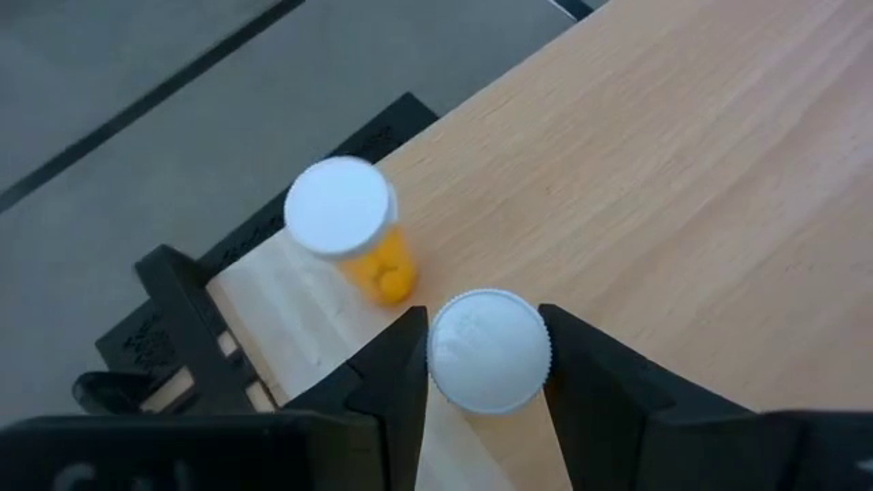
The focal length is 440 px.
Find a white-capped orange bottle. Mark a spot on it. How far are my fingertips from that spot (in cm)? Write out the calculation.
Where the fingertips would meet: pixel (481, 327), depth ~ 11.0 cm
White-capped orange bottle: pixel (341, 199), depth ~ 10.4 cm
Ahead = object depth - fingertip depth = 10.4 - 11.0 = -0.6 cm
Right of the fingertips ~ -3.4 cm
Down from the fingertips ~ -3.1 cm
Total distance = sqrt(ahead**2 + right**2 + down**2) = sqrt((-0.6)**2 + (-3.4)**2 + (-3.1)**2) = 4.6 cm
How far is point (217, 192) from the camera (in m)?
1.34
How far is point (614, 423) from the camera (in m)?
0.07
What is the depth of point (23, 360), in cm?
123.2
